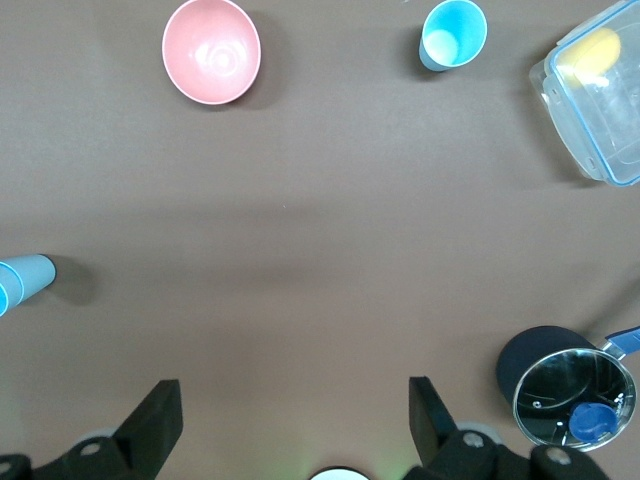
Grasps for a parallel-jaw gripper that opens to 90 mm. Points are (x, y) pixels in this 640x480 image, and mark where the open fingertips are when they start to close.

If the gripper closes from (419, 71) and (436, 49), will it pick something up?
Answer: Yes

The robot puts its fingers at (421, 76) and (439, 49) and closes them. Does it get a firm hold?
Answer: Yes

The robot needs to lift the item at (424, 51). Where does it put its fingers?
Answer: [[422, 70], [436, 54]]

